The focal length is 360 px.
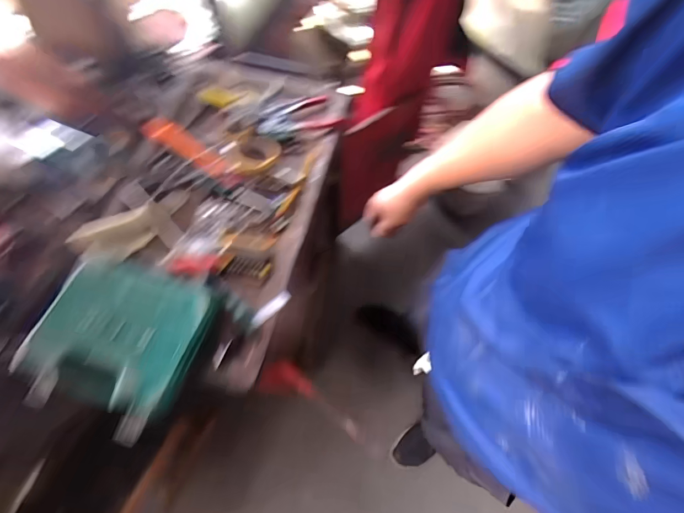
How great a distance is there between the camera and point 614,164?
198 millimetres

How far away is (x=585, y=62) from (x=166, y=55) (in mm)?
1068

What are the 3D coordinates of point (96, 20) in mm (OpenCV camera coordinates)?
(-637, -614, 934)

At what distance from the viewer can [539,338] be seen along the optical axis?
0.770 feet

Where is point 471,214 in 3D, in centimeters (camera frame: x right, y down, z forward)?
(55.6, -17.9, 154.5)

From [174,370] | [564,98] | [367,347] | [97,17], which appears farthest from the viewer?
[367,347]

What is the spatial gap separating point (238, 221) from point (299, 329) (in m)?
0.955

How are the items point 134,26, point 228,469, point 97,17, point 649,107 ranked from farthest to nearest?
point 228,469 → point 134,26 → point 97,17 → point 649,107

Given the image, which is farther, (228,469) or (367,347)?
(367,347)

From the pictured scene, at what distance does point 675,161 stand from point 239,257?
2.007 ft

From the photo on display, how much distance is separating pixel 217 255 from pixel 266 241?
93mm

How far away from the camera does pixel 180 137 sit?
76.7 cm

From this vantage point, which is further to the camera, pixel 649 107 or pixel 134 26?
pixel 134 26

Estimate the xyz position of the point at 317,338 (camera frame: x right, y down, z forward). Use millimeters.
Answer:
(-109, 364, 1599)

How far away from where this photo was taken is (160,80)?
97.5 centimetres

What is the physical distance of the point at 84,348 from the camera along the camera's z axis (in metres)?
0.556

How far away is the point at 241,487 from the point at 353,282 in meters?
0.867

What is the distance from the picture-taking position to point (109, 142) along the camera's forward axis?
922mm

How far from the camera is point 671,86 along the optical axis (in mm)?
190

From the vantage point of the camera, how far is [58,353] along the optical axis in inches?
23.25

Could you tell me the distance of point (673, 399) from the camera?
156mm

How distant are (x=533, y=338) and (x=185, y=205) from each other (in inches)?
26.78
